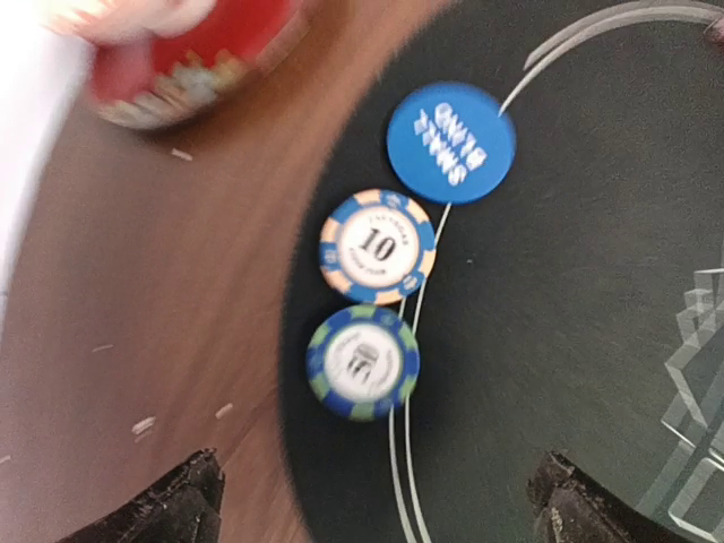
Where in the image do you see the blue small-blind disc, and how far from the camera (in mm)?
(451, 143), 135 mm

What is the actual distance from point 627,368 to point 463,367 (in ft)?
0.22

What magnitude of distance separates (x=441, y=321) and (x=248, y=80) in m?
0.14

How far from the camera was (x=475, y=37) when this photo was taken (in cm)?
13.7

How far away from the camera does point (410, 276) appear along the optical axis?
0.13m

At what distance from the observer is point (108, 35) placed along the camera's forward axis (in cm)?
12.3

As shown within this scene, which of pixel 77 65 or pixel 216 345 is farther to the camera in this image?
pixel 77 65

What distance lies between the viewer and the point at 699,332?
11.9 centimetres

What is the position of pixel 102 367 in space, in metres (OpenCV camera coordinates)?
(-0.146, 0.045, 0.168)

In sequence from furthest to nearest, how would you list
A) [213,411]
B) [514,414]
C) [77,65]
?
1. [77,65]
2. [213,411]
3. [514,414]

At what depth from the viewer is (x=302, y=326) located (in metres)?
0.15

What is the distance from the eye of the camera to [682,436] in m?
0.12

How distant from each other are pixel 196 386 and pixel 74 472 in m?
0.14

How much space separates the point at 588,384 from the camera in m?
0.13

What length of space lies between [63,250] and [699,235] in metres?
0.33

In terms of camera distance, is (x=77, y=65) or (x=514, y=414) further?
(x=77, y=65)

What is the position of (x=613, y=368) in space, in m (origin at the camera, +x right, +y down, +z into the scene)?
(0.094, 0.033, 0.126)

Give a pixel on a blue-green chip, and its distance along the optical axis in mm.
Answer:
(364, 362), 131 mm

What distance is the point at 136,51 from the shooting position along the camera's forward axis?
159 mm
